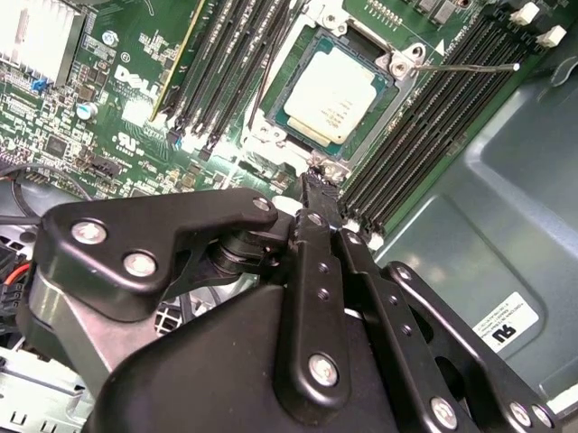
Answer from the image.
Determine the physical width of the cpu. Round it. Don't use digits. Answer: four centimetres
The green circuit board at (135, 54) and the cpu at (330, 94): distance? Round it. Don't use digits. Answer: eleven centimetres
